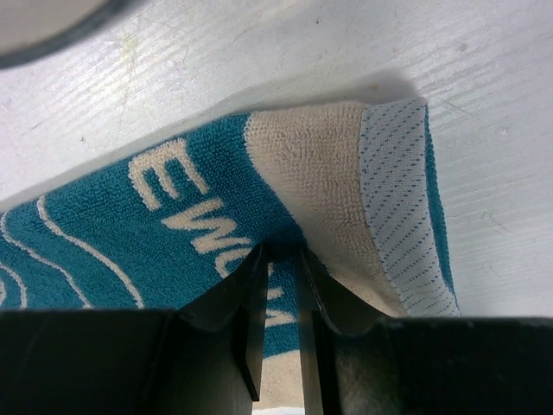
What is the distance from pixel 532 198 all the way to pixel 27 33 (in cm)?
18.9

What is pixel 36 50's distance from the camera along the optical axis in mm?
120

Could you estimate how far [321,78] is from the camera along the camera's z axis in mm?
111

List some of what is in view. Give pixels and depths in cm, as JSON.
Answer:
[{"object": "towel", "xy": [174, 234], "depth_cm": 14.5}]

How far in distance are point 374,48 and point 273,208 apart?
2.50 inches

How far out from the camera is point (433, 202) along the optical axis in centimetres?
11.7

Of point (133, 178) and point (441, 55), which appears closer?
point (441, 55)

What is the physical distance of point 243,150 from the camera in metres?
0.12

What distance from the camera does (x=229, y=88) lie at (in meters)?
0.12

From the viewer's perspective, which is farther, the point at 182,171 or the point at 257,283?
the point at 182,171

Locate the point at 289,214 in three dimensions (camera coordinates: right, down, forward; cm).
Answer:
(0.2, 0.1, 12.9)

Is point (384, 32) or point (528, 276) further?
point (528, 276)

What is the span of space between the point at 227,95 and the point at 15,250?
0.13 metres

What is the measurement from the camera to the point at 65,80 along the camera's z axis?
0.408 feet

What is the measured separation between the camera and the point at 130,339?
0.03m

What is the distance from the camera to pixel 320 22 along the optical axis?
0.10m

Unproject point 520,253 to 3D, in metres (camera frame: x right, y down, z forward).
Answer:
(0.095, 0.016, 0.135)

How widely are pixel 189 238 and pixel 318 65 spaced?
8.6cm
